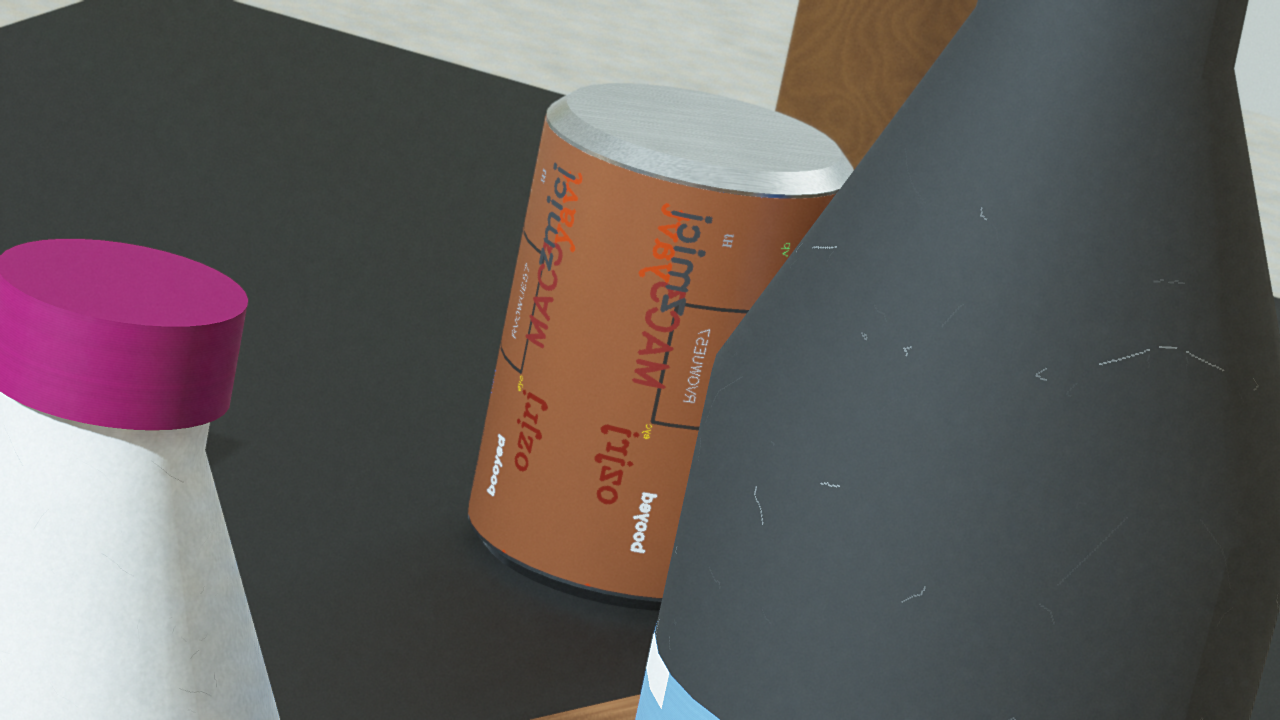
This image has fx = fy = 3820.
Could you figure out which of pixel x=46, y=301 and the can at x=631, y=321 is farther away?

can at x=631, y=321

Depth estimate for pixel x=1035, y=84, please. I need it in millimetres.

447

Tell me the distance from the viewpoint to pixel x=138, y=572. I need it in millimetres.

449

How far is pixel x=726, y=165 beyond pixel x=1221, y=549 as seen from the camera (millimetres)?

418

